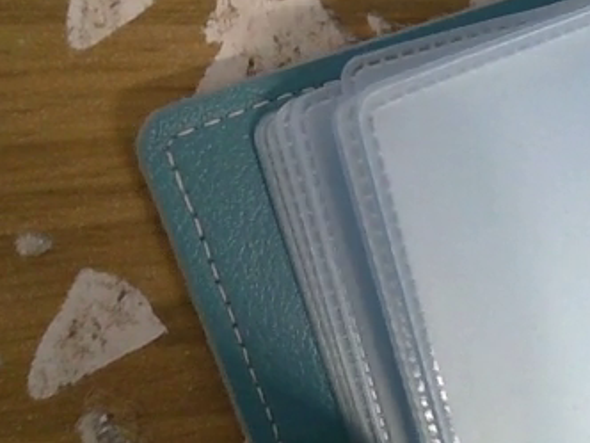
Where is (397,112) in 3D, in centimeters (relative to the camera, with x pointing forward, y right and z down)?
(7.8, 1.1, -1.2)

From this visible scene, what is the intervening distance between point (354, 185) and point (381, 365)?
23 mm

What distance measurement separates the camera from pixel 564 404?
0.09m

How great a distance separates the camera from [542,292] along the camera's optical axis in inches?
3.48

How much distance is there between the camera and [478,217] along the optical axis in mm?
83

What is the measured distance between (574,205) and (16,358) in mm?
71

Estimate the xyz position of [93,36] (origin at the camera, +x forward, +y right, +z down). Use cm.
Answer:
(7.9, -2.2, -2.0)

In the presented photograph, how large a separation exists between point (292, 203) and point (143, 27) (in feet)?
0.09

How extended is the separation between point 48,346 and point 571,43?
2.85 inches

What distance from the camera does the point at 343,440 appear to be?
0.09m

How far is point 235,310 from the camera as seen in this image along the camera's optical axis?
8.6 cm

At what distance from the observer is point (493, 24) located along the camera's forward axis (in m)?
0.09

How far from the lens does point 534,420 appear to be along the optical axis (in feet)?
0.30

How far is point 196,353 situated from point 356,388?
0.82 inches

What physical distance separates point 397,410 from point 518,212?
2.9 centimetres

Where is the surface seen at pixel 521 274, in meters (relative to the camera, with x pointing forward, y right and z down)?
(0.087, 0.029, 0.007)

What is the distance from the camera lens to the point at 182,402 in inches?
3.52

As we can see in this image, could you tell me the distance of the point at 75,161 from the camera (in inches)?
3.17
